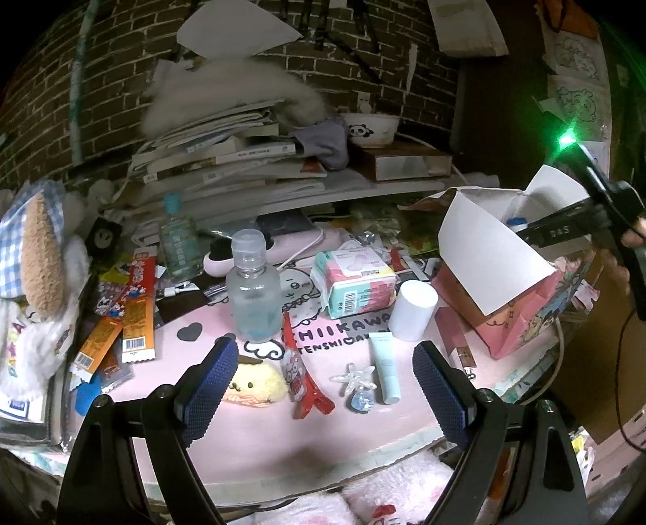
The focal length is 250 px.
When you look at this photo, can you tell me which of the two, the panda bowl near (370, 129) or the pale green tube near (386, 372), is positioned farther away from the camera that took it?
panda bowl
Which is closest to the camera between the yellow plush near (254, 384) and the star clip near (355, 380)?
yellow plush
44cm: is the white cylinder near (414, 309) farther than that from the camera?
No
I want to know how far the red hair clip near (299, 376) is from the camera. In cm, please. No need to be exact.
18
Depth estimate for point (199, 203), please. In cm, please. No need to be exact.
31
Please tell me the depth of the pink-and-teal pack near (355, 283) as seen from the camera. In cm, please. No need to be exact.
24
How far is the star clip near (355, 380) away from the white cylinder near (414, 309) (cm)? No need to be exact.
8
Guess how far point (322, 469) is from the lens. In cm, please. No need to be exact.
14
